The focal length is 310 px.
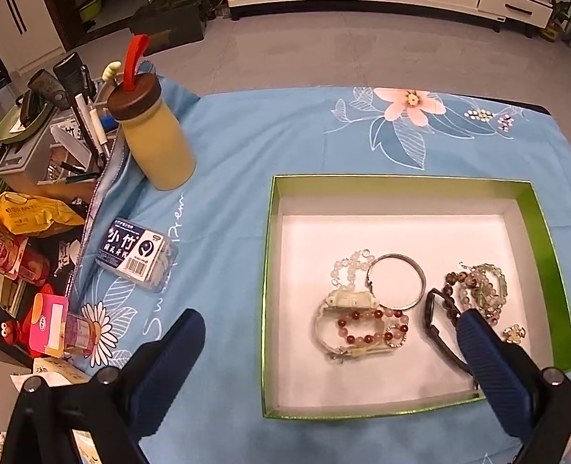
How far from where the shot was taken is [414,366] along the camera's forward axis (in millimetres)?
257

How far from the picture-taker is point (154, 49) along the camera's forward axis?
1.373 meters

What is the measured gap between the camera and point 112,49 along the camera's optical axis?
4.978 ft

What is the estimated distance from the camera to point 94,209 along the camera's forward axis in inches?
12.03

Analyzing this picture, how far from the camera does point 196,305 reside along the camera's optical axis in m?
0.305

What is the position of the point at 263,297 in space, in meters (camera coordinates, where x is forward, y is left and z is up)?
(0.231, 0.017, -0.049)

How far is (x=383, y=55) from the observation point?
1209mm

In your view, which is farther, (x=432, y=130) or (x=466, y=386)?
(x=432, y=130)

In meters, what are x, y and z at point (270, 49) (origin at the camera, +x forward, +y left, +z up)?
(1.277, 0.096, 0.856)

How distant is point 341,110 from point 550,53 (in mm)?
2216

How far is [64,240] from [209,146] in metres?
0.254

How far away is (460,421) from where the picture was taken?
22.4cm

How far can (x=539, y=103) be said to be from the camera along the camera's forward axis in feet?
3.417

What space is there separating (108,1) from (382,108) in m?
3.394

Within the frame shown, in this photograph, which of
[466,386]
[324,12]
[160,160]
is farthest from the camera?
[324,12]

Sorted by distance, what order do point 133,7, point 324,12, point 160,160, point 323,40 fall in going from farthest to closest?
1. point 133,7
2. point 324,12
3. point 323,40
4. point 160,160

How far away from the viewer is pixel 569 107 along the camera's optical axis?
1.023 metres

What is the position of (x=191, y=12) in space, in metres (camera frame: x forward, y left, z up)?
(1.229, 0.521, 1.089)

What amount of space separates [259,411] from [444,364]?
183mm

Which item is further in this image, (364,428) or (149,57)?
(149,57)

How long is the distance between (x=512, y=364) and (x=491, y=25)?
2.225 metres

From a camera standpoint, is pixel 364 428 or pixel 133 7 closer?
pixel 364 428

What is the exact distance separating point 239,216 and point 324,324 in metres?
0.151
